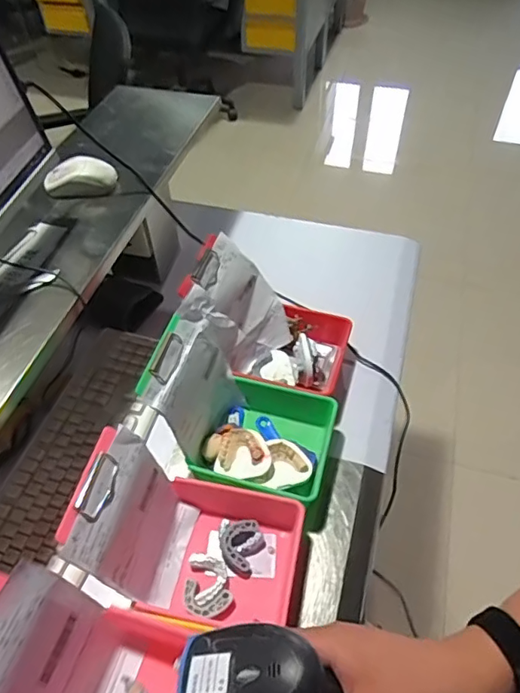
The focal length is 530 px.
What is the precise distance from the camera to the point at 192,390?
0.671 metres

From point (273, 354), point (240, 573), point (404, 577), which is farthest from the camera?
point (404, 577)

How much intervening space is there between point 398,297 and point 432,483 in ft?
1.937

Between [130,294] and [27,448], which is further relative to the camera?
[130,294]

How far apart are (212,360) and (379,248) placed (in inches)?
19.47

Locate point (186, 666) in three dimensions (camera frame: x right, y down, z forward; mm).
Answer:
(-48, 207, 343)

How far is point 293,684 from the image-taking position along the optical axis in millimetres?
314

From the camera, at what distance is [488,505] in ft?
4.684

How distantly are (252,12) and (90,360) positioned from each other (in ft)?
7.431

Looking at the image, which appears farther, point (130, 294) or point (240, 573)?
point (130, 294)

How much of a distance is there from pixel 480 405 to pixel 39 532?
1.442 metres

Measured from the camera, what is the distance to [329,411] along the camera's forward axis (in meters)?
0.732

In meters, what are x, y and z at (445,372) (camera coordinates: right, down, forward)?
(0.593, 0.083, 1.696)

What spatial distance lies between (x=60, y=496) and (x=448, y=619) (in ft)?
3.496

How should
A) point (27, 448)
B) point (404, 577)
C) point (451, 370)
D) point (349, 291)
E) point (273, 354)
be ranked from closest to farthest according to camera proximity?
point (27, 448)
point (273, 354)
point (349, 291)
point (404, 577)
point (451, 370)

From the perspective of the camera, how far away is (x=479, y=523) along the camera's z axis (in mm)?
1415

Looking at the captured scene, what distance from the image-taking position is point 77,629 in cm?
44.9

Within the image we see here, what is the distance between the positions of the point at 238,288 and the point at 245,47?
2299 millimetres

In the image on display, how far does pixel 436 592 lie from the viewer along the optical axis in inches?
53.16

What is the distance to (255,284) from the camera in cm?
79.7

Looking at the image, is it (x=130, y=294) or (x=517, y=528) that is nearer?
(x=130, y=294)

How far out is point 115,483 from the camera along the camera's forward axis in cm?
54.6

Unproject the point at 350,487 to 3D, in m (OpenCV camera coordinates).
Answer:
(0.122, 0.189, 0.709)
